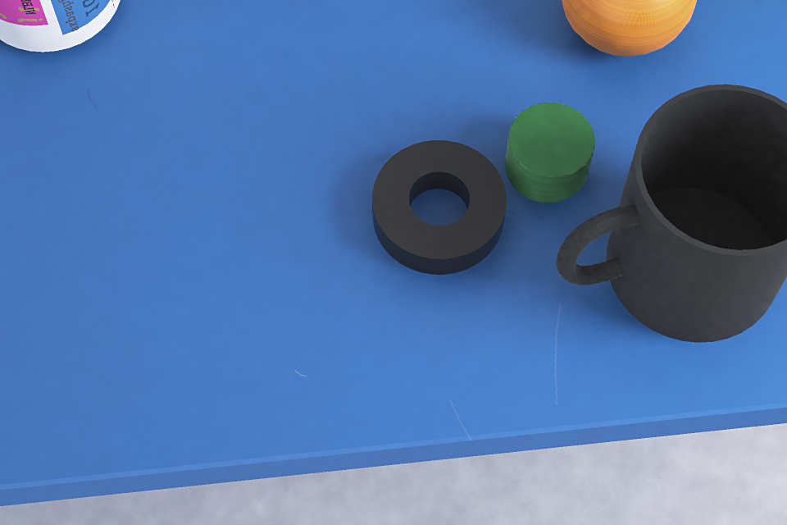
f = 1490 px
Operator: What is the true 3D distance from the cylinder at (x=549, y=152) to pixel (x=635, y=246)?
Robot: 8.5 cm
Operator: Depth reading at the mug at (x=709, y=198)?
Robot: 80.0 cm
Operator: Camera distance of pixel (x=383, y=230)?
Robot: 77.5 cm
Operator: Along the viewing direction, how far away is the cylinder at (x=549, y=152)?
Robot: 78.3 cm
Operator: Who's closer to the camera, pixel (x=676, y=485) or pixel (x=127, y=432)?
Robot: Pixel (x=127, y=432)
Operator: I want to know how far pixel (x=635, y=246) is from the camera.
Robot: 72.4 cm
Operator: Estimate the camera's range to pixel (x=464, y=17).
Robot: 85.5 cm
